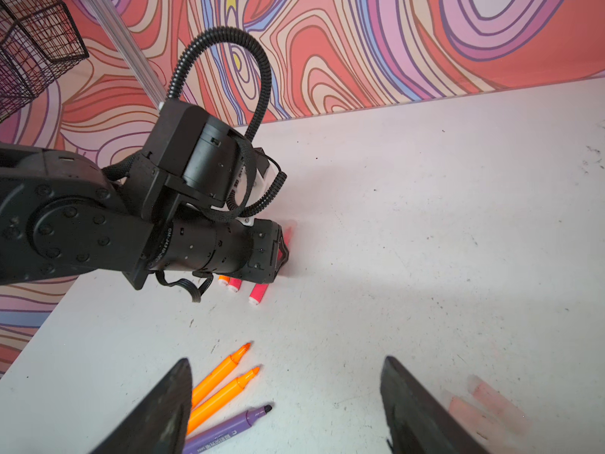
**Which of pixel column 341, row 98 and pixel column 458, row 59 is at the front, depth-wise?
a) pixel column 458, row 59
b) pixel column 341, row 98**
a)

**I'd like to know which is nearer the camera: pixel column 323, row 96 or pixel column 411, row 238.
a) pixel column 323, row 96
b) pixel column 411, row 238**
b)

**Does pixel column 335, row 171 fall at a range of less than 27cm from the camera?
a) No
b) Yes**
a)

